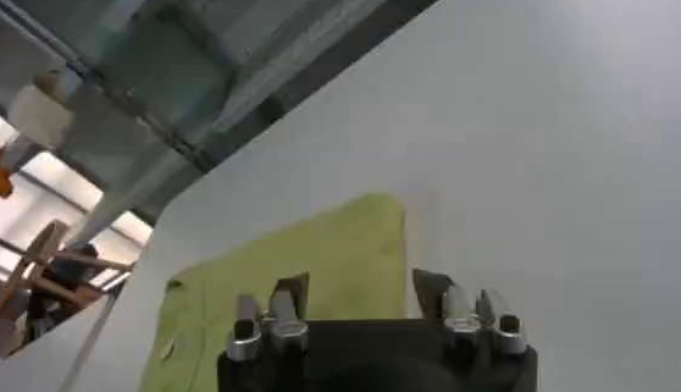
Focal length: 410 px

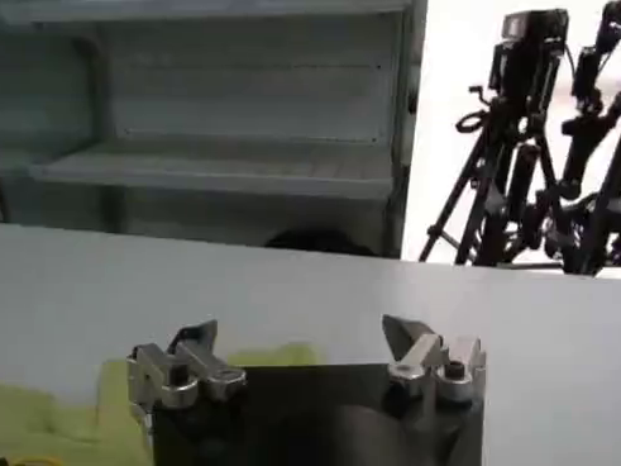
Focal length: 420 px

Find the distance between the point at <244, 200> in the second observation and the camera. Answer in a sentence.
The point at <244, 200> in the second observation sits about 1327 mm away.
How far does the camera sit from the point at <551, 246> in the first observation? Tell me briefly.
Maybe 201 mm.
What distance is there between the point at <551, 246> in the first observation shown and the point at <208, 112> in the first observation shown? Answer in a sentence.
It's about 1190 mm.
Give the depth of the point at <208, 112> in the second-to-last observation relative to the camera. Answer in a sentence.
The depth is 1241 mm.
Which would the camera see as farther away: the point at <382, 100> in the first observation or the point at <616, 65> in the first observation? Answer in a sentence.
The point at <382, 100> in the first observation is the farther one.
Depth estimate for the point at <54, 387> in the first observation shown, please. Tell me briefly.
Estimated at 580 mm.
